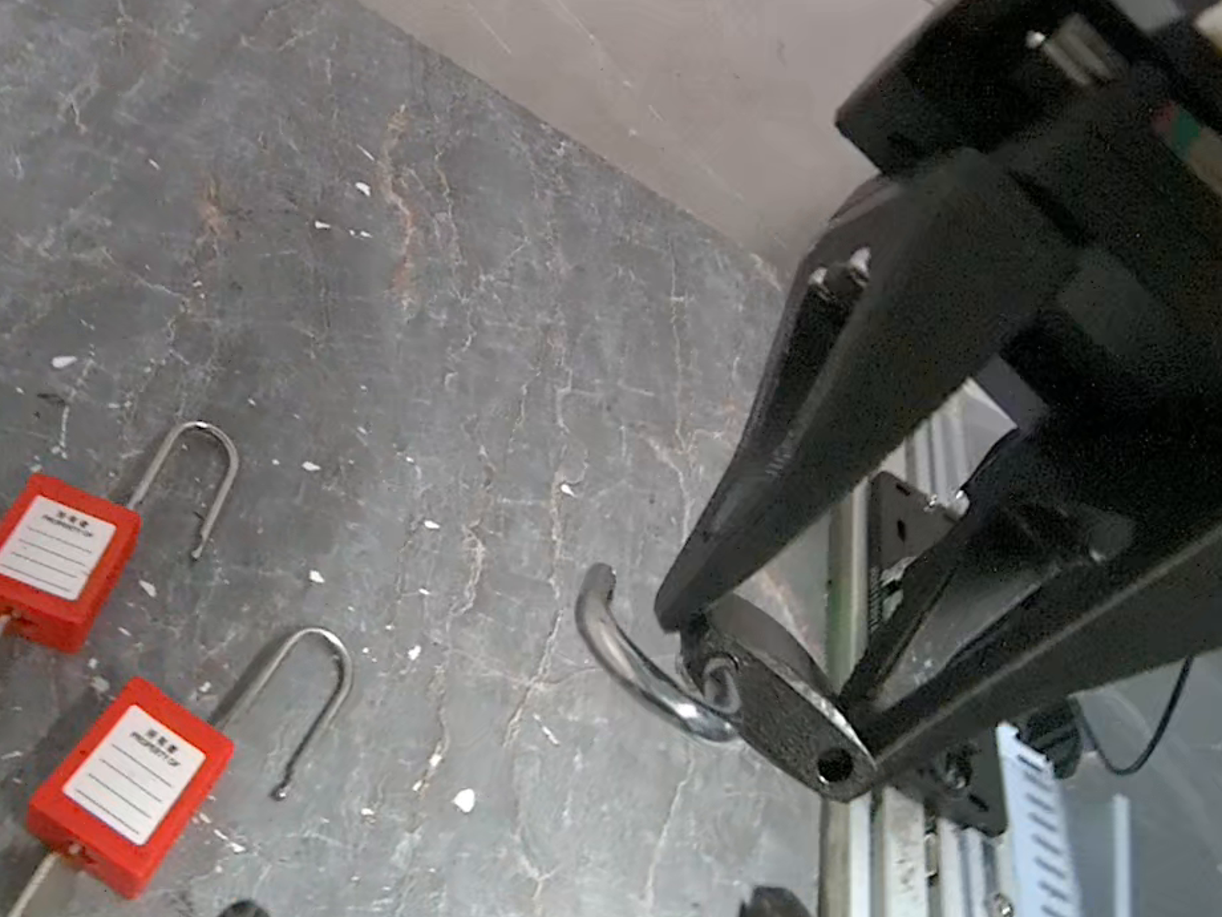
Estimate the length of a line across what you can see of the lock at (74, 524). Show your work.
Physical size ≈ 4.6 cm
Edge pixels: (36, 473), (117, 582)
Size in pixels = √((117 - 36)² + (582 - 473)²) = 136 px
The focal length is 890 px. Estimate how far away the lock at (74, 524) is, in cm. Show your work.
Depth = focal length × physical size / size in pixels = 890 × 4.6 / 136 = 30.1 cm
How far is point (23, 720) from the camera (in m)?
0.278
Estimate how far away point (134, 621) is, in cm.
31.1
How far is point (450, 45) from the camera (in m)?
0.698
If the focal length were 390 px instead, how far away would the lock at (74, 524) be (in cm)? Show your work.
Depth = focal length × physical size / size in pixels = 390 × 4.6 / 136 = 13.2 cm
